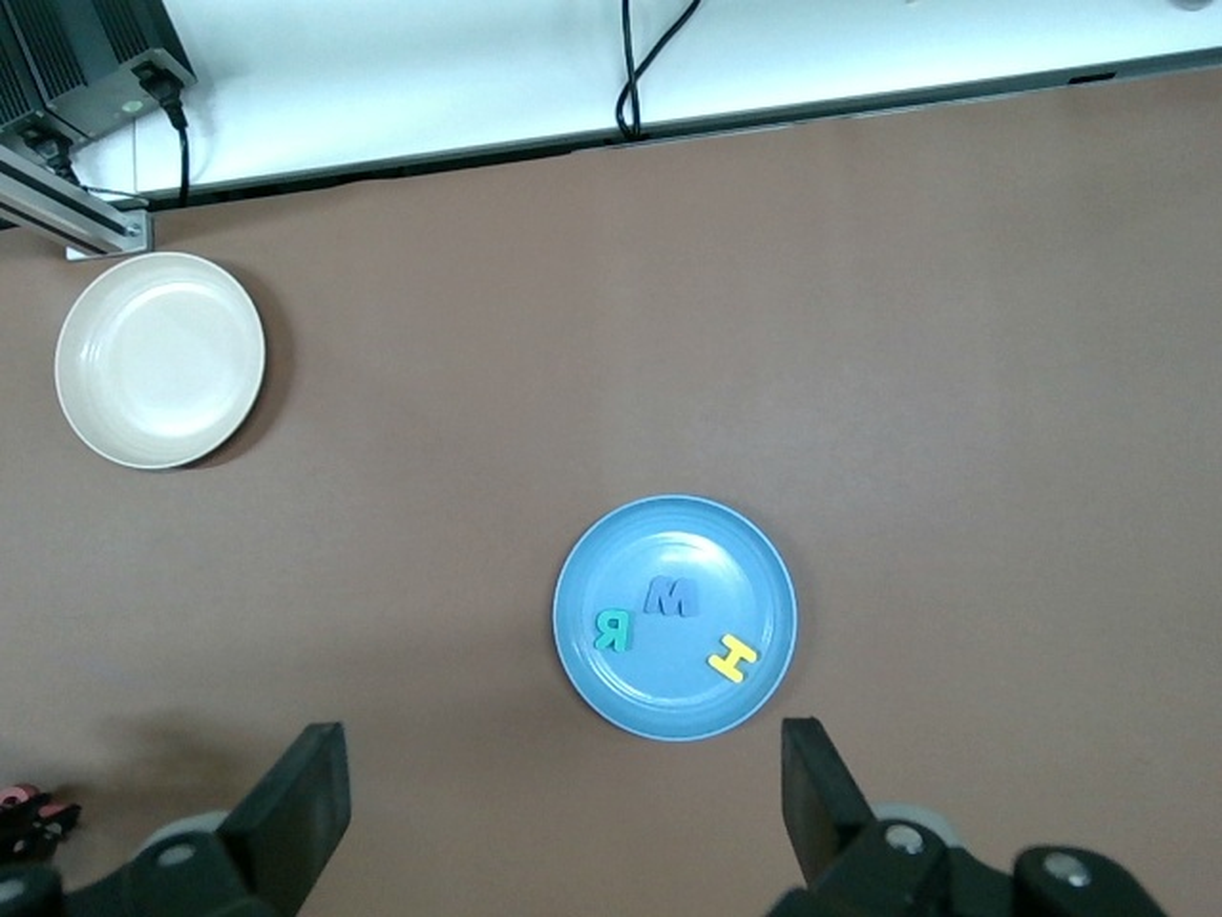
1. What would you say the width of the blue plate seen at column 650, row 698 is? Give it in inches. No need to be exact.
8 inches.
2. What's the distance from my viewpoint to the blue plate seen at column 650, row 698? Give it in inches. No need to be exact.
24 inches.
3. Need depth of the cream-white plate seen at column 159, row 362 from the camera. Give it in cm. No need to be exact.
68 centimeters.
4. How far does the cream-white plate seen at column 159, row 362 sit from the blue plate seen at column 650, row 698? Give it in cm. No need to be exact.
54 centimeters.
